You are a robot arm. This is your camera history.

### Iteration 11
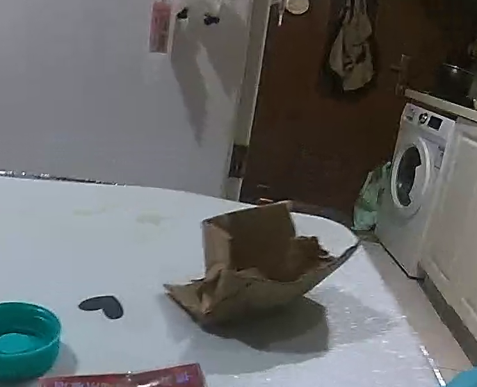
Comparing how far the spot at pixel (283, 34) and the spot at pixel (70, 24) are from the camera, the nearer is the spot at pixel (70, 24).
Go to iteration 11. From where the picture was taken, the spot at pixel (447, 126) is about 2.39 m away.

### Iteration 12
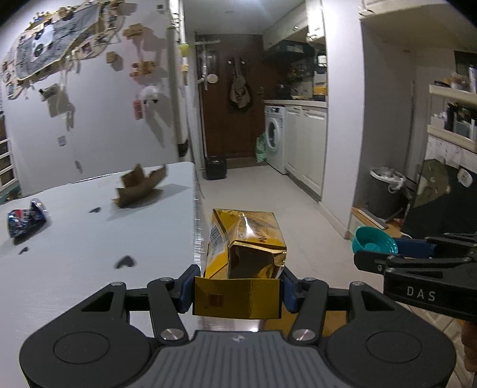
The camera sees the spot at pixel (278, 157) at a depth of 2.65 m.
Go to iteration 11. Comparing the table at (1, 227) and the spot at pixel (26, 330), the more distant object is the table at (1, 227).
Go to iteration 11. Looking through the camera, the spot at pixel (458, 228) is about 2.16 m away.

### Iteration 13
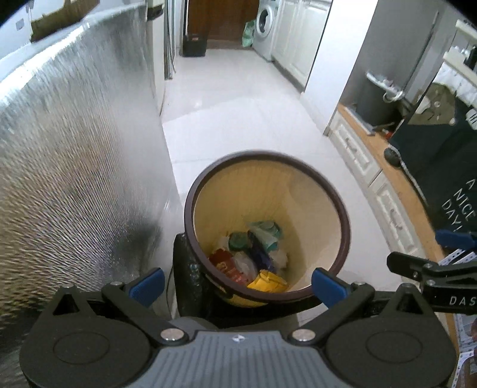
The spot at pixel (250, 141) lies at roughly 1.16 m from the camera.

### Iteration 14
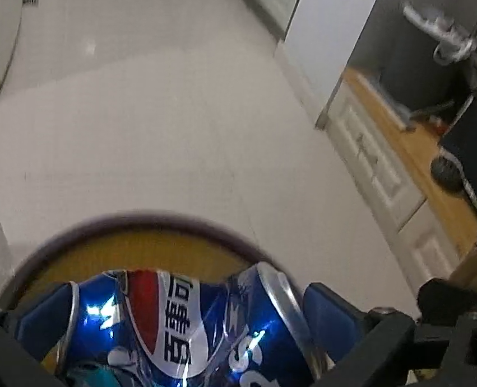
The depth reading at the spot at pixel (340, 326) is 0.12 m.
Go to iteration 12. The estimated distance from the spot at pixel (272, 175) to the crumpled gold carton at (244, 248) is 2.58 m.
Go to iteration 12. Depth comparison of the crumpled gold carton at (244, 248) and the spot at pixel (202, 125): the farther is the spot at pixel (202, 125).
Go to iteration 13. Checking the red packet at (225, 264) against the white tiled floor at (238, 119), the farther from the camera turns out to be the white tiled floor.
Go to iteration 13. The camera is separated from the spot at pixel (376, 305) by 0.08 m.
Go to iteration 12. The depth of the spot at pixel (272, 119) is 2.53 m.
